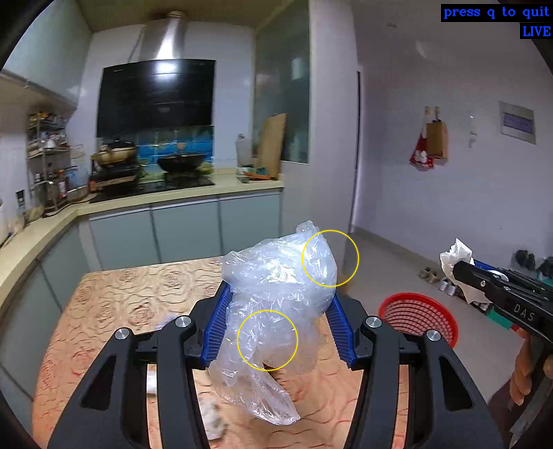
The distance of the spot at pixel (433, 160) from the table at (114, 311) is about 8 feet.
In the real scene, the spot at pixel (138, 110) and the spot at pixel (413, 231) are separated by 9 feet, point to point.
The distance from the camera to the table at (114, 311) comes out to 1 foot.
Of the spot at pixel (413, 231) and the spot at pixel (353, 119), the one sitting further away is the spot at pixel (413, 231).
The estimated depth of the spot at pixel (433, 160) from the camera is 5 feet.
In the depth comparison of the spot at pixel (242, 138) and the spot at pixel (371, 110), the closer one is the spot at pixel (242, 138).
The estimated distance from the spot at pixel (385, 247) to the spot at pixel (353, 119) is 5 feet.
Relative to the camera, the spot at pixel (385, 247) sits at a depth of 7 feet.
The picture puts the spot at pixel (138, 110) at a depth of 3 feet.
